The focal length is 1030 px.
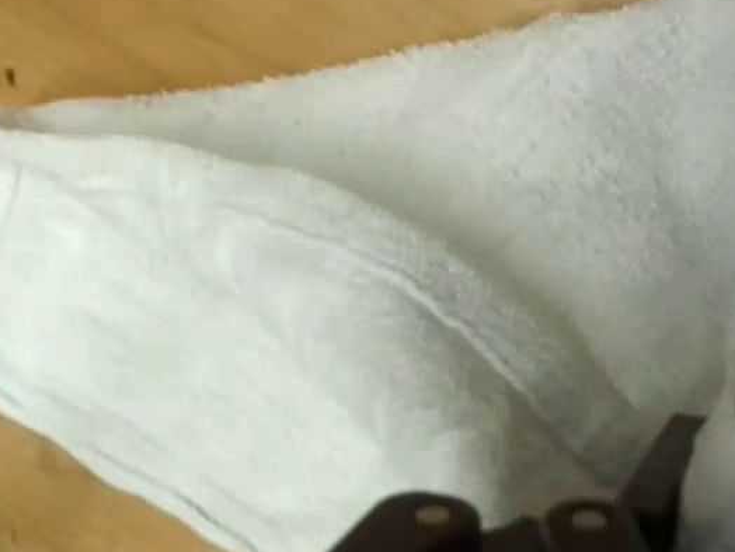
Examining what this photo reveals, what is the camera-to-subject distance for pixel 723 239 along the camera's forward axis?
22.2 cm

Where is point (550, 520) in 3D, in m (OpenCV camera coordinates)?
(0.022, 0.030, 0.122)

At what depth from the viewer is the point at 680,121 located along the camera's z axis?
0.225 metres

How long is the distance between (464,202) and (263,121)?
0.060 m

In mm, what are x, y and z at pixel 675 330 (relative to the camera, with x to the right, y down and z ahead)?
(69, 12, 225)

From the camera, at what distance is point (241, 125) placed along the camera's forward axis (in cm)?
27.2

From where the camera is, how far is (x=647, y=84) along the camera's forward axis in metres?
0.227

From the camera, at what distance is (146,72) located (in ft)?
0.997

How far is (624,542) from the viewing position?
0.117 m

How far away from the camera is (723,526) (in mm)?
133

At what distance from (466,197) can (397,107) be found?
1.14 inches

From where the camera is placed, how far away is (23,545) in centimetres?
36.4

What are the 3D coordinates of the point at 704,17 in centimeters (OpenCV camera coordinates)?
(7.4, -5.7, 22.2)

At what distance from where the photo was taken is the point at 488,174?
240 millimetres
